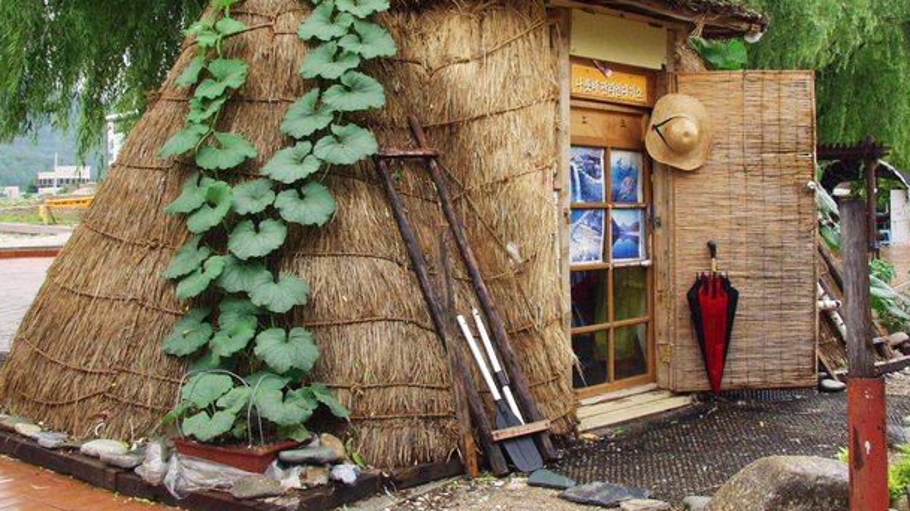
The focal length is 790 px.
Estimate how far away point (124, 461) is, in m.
4.430
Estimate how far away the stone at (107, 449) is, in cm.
453.5
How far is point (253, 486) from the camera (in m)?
3.979
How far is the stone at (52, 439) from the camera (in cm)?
475.4
